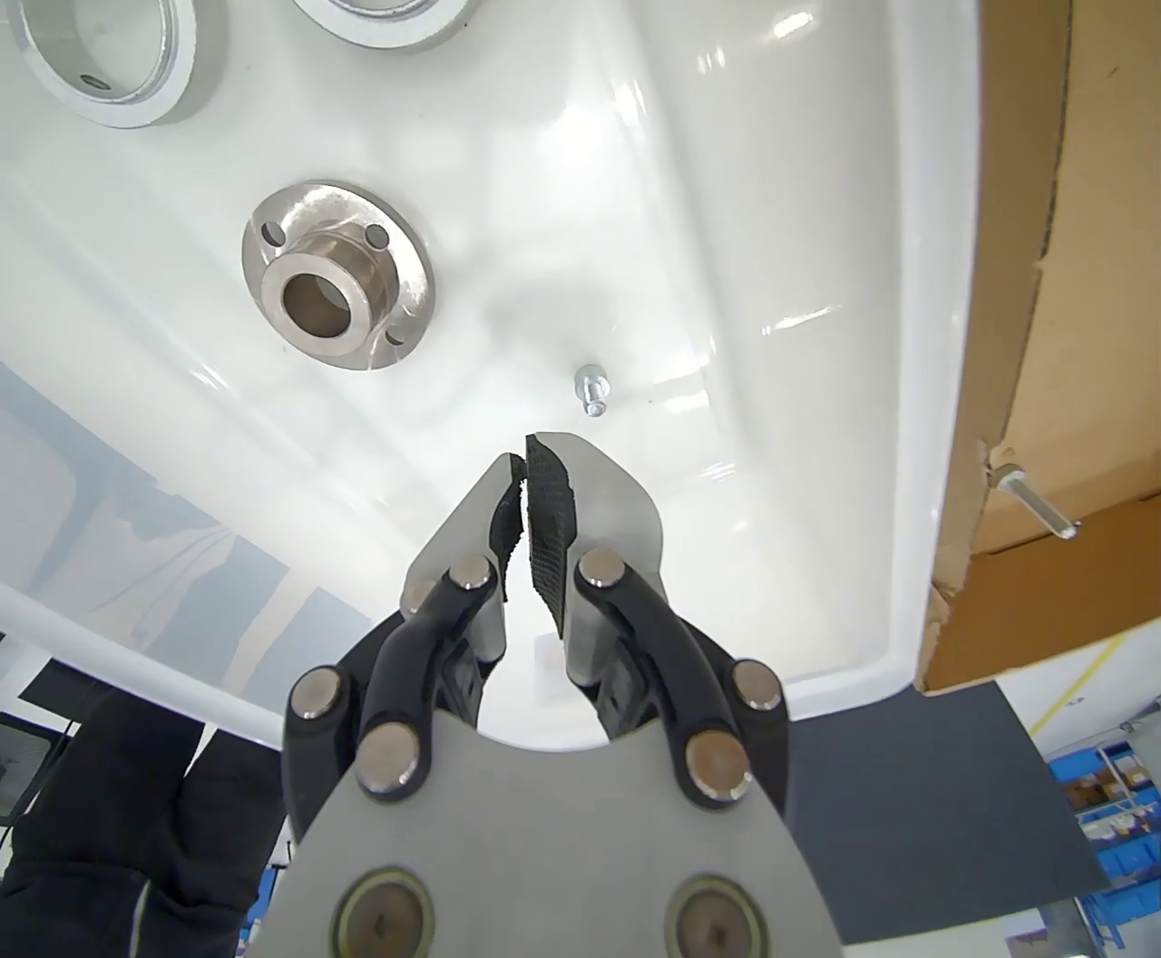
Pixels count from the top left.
Would nudging the flanged metal bushing rightward in the camera's view give it more room from the small bolt @ 592,389?
Options: no | yes
no

To approach the flanged metal bushing, should a gripper at the image's centre head left or right in the picture?
Options: left | right
left

